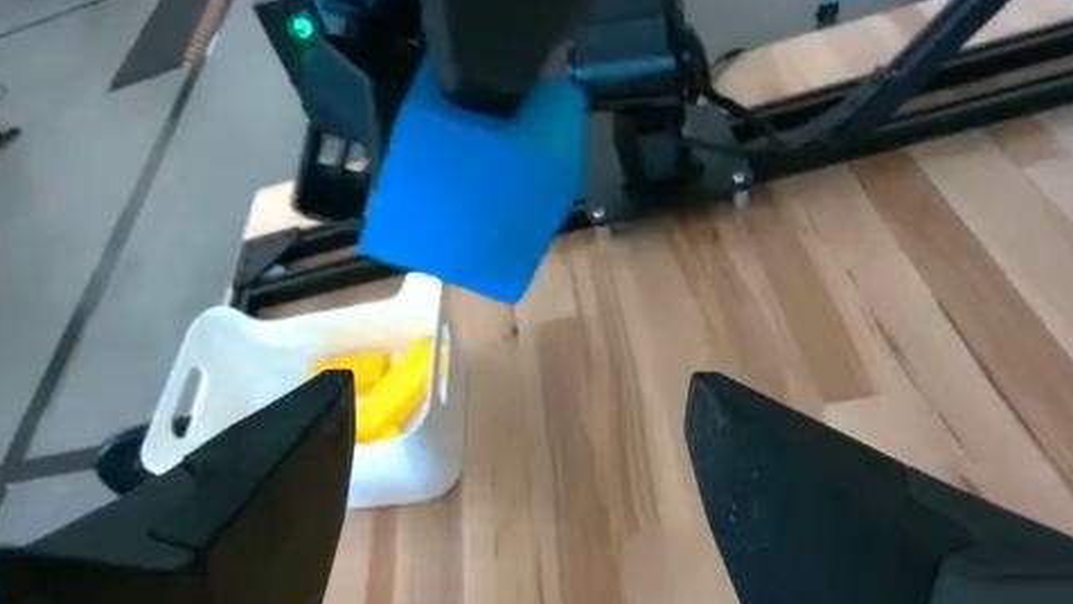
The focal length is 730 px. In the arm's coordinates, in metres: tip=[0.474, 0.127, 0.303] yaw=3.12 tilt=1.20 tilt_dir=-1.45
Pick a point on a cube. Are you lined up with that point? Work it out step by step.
Cube: at (474, 188)
Going straight down, the gripper lands: below the image
Gap right in the image ~ -0.003 m
Gap up in the image ~ 0.035 m
Image right, in the arm's axes = (cos(yaw), sin(yaw)) = (cos(3.12), sin(3.12)) = (-1.000, 0.022)
Image up, in the arm's axes = (-sin(yaw), cos(yaw)) = (-0.022, -1.000)
Move = gap right * image right + gap up * image up = -0.003 * (-1.000, 0.022) + 0.035 * (-0.022, -1.000) = (0.002, -0.035) m
Target = tip + move = (0.474, 0.127) + (0.002, -0.035) = (0.476, 0.092) m
Distance to move = sqrt(0.002**2 + (-0.035)**2) = 0.035 m
Lined up (within 0.02 m)? 0.035 >= 0.02, so no
